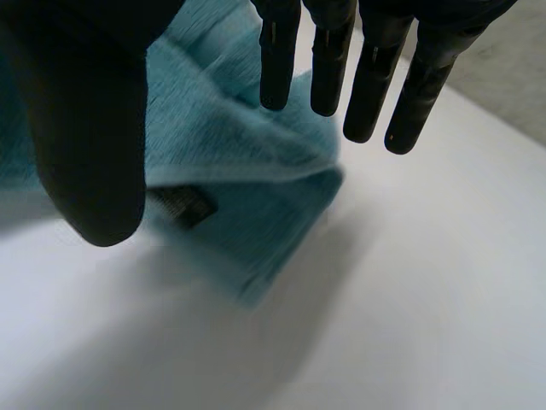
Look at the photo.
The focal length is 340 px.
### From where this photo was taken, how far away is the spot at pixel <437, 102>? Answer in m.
0.538 m.

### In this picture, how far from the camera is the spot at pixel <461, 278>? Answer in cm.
33.9 cm.

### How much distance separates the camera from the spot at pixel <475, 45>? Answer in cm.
54.5 cm.

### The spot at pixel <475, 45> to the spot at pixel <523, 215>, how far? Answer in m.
0.301 m.

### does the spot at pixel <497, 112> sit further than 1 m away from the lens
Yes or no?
No.

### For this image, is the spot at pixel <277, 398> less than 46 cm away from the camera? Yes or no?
Yes.

